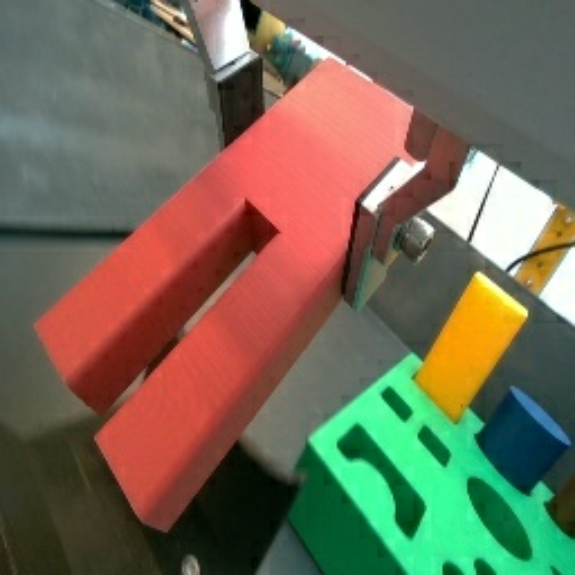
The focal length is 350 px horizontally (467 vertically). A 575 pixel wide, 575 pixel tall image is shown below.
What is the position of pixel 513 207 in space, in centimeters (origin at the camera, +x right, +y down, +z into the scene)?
(138.0, -35.6, 206.3)

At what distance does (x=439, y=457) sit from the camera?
12.05 inches

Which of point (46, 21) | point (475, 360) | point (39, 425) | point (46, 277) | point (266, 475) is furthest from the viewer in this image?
point (46, 21)

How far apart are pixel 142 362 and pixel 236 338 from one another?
0.152 ft

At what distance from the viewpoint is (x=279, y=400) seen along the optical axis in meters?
0.33

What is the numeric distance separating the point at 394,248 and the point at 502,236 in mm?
2338

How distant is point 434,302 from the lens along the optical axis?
1.764 ft

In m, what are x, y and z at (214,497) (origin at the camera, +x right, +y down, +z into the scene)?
(-0.039, 0.092, 0.202)

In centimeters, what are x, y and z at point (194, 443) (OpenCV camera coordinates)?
(-2.4, 3.3, 9.8)

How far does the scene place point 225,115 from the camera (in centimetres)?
14.8

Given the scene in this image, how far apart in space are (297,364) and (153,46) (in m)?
0.35

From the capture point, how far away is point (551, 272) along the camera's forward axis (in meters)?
0.51

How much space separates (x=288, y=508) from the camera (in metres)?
0.17

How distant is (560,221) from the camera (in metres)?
0.49

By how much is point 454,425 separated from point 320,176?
285 millimetres

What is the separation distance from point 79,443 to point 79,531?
0.04m

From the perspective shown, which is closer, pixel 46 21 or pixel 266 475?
pixel 266 475

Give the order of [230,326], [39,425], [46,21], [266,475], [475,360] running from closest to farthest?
[230,326]
[266,475]
[39,425]
[475,360]
[46,21]

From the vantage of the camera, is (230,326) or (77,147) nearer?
(230,326)

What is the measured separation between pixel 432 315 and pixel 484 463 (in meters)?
0.25

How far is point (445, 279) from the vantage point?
1.748 feet

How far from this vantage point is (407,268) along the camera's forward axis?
0.56m

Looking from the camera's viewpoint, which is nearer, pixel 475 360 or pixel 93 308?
pixel 93 308
